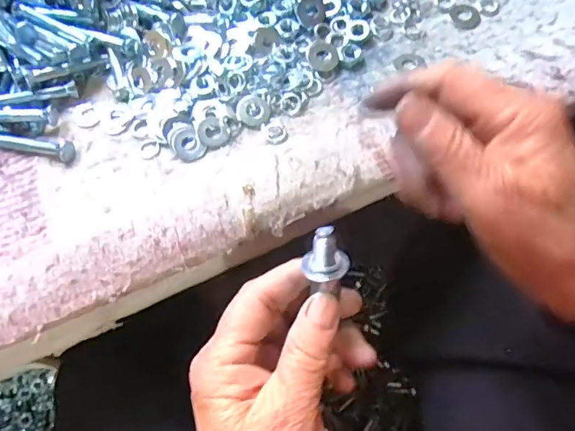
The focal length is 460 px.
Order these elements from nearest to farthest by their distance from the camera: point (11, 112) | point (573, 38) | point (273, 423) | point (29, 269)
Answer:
point (273, 423), point (29, 269), point (11, 112), point (573, 38)

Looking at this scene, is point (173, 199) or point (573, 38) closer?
point (173, 199)

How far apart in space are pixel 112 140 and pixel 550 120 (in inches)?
9.71

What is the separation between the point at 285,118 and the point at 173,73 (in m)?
0.084

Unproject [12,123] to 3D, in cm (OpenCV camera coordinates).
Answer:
(-18.4, -6.1, 29.6)

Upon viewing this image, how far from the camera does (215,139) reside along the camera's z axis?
0.972ft

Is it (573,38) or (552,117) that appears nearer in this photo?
(552,117)

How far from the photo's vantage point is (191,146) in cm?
29.3

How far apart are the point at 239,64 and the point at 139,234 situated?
13.6 centimetres

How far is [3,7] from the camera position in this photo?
0.311 meters

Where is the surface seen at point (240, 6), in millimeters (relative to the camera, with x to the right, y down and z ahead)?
(-35, -154, 335)

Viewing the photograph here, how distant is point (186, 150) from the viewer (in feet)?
0.955

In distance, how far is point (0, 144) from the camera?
0.293 metres

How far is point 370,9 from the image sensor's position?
34.2cm

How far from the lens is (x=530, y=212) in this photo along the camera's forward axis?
0.611ft

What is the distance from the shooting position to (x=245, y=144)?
29.7 centimetres

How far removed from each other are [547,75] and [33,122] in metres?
0.342

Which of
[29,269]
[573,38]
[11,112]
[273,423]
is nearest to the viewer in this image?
[273,423]

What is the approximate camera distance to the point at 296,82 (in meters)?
0.314

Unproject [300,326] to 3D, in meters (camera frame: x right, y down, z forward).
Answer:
(0.006, 0.049, 0.204)

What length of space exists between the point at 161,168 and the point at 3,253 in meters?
0.104

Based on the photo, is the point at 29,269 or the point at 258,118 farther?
the point at 258,118

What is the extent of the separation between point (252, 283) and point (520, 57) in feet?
0.807
